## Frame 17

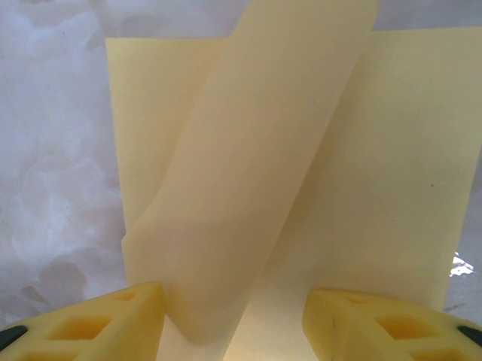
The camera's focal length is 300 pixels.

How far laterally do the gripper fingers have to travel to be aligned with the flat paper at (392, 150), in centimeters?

right: 3.3cm

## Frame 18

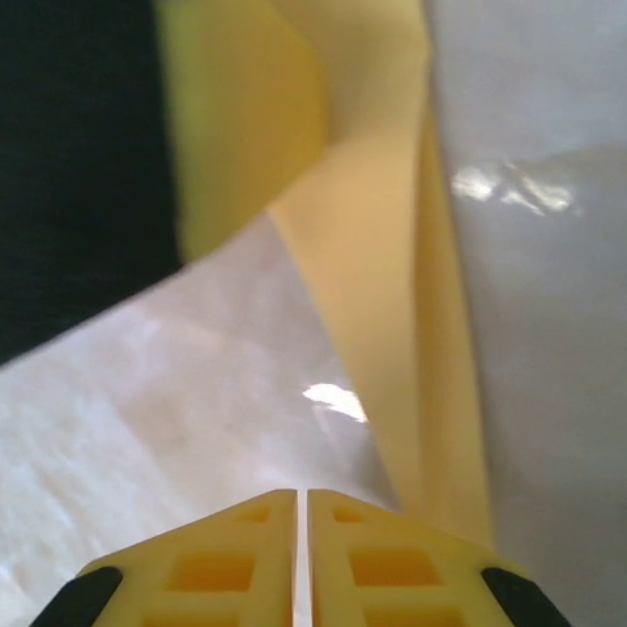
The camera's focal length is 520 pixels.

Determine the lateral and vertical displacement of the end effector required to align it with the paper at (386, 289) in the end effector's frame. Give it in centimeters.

right: 1.5cm, up: 3.7cm

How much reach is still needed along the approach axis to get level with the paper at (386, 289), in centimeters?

1.6cm

